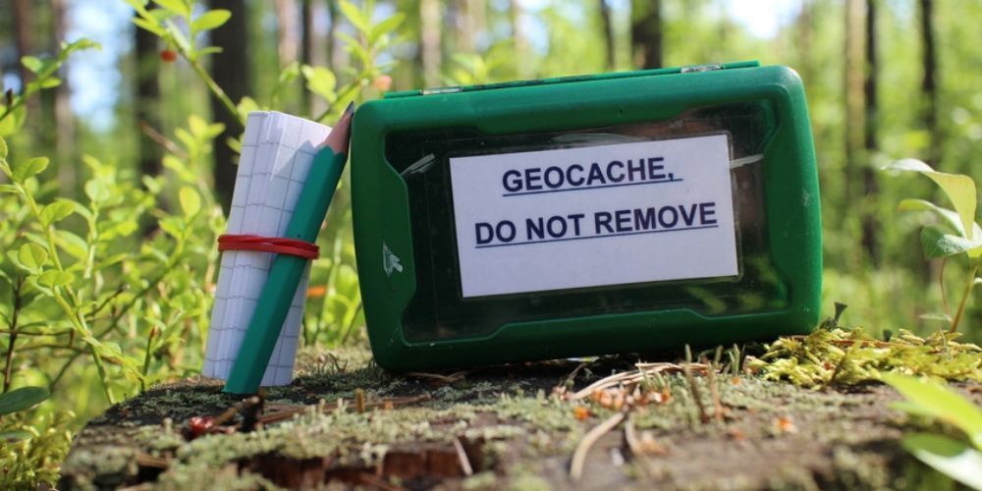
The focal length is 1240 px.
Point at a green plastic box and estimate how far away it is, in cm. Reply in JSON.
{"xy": [587, 215], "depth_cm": 38.9}
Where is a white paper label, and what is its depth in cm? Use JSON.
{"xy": [595, 215], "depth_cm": 38.8}
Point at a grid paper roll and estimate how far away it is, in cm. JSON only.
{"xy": [262, 217], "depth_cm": 39.7}
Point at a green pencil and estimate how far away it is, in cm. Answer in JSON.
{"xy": [291, 264], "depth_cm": 39.4}
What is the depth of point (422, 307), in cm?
38.9
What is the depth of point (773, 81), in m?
0.382
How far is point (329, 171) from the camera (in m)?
0.399
